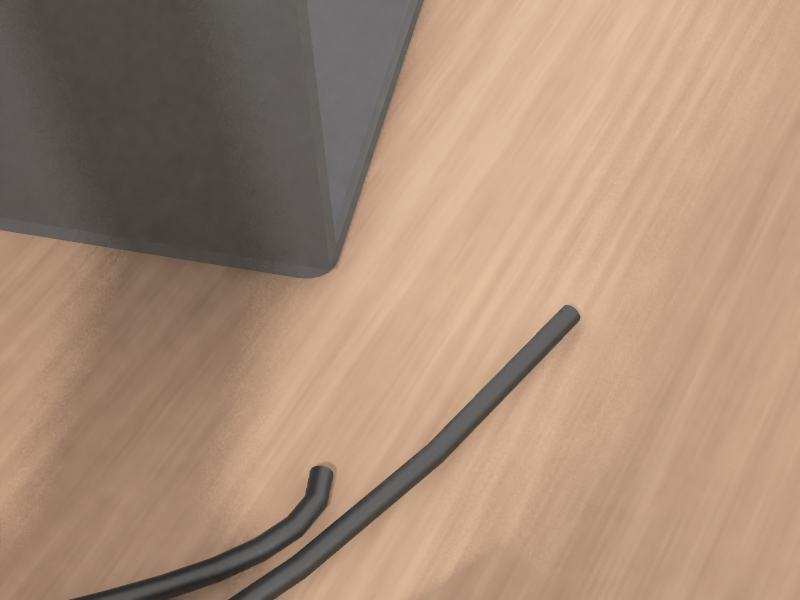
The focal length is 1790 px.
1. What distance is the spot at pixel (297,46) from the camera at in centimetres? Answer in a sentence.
The distance from the camera to the spot at pixel (297,46) comes out to 43.0 centimeters.
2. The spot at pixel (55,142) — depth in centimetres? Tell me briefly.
The depth of the spot at pixel (55,142) is 48.9 centimeters.
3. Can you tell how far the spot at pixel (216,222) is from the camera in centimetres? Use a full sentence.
Seen from the camera, the spot at pixel (216,222) lies at a depth of 50.9 centimeters.
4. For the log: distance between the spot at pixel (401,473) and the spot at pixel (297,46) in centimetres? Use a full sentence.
The 3D distance between the spot at pixel (401,473) and the spot at pixel (297,46) comes to 11.6 centimeters.
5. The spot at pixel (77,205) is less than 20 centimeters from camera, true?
no
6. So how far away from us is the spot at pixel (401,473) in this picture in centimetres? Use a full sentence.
The distance between the lens and the spot at pixel (401,473) is 47.0 centimeters.
